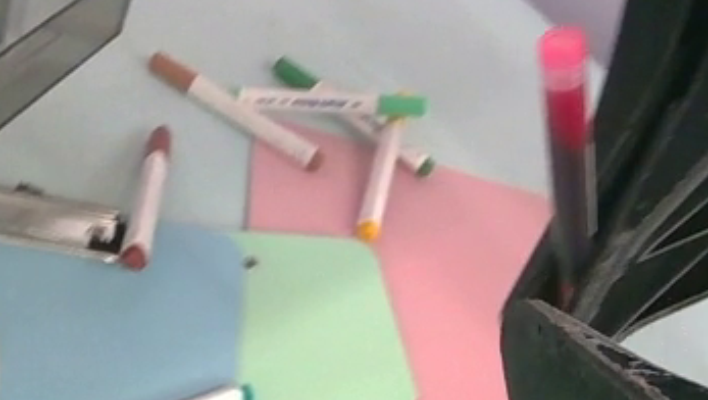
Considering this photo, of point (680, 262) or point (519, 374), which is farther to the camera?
point (680, 262)

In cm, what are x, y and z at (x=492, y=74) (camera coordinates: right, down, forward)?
(10.3, -9.6, 68.7)

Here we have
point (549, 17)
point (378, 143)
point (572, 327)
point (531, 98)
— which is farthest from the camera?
point (549, 17)

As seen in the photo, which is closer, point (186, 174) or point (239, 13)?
point (186, 174)

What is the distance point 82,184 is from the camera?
445 millimetres

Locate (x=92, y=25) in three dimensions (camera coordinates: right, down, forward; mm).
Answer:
(-124, -83, 406)

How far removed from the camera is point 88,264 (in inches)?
15.83

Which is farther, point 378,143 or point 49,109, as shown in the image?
point 378,143

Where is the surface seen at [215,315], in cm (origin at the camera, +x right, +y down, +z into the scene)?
(-6.7, 5.5, 41.2)

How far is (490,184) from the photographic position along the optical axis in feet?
1.932

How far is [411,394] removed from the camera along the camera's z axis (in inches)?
17.00

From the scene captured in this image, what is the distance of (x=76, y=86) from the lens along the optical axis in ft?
1.617

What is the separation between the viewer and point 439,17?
71.3 cm

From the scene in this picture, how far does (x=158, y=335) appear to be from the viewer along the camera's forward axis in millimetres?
392

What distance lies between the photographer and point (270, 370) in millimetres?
406

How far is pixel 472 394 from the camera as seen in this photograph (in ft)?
1.488

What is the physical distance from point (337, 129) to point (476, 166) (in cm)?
10.2

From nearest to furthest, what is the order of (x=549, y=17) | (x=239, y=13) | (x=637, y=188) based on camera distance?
(x=637, y=188), (x=239, y=13), (x=549, y=17)

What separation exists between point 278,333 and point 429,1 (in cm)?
39.3

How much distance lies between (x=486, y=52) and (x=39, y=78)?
409 mm

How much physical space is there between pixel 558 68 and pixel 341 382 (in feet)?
0.847

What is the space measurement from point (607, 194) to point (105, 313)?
9.49 inches

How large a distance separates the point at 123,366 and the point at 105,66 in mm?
214
